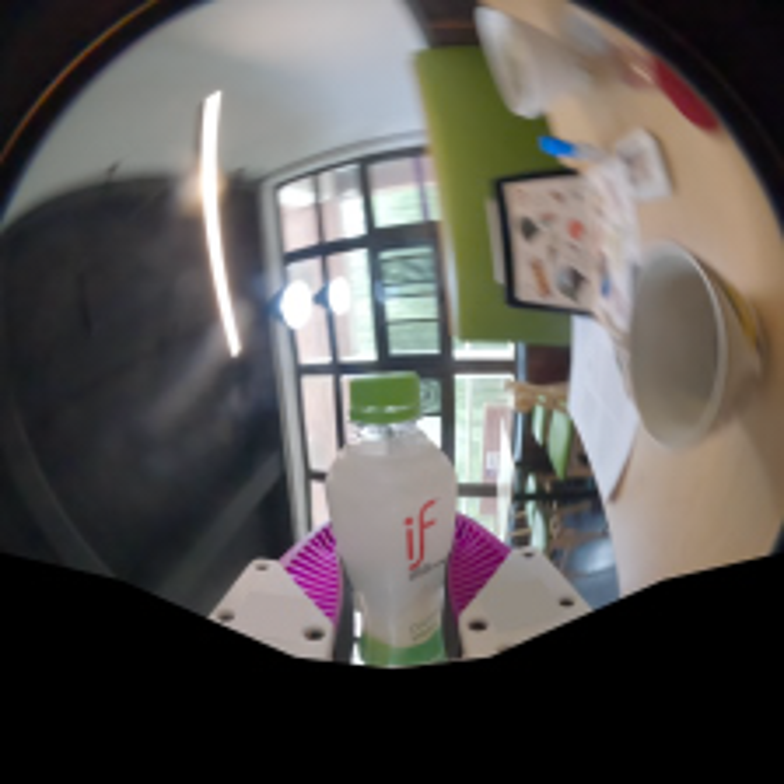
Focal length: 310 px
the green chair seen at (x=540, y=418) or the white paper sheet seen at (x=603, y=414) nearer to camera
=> Between the green chair seen at (x=540, y=418) and the white paper sheet seen at (x=603, y=414), the one closer to the camera is the white paper sheet.
